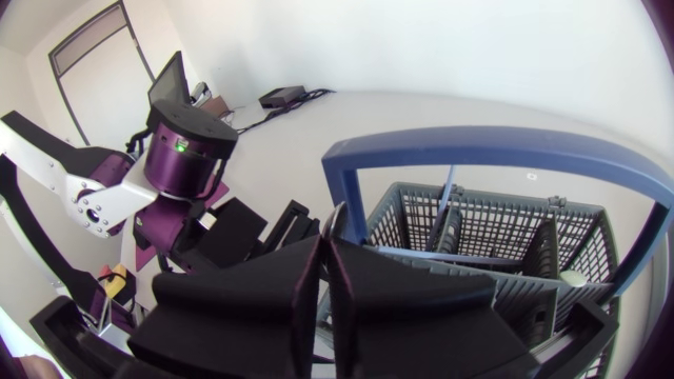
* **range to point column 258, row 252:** 166 mm
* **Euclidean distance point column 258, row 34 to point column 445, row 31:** 907 mm
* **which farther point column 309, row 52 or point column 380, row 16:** point column 309, row 52
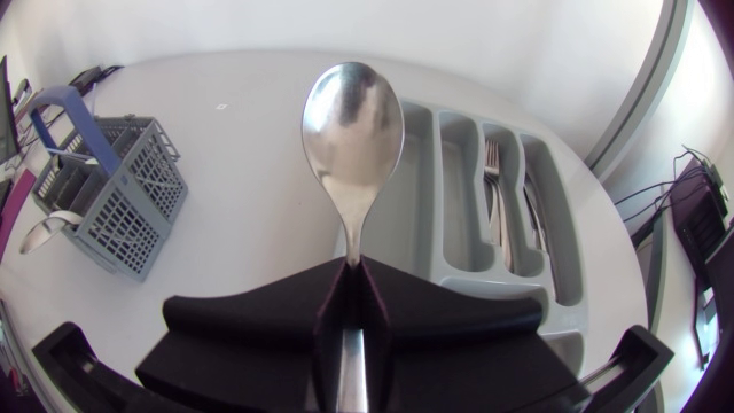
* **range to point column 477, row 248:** 248 mm
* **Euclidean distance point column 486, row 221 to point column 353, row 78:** 239 mm
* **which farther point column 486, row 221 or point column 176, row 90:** point column 176, row 90
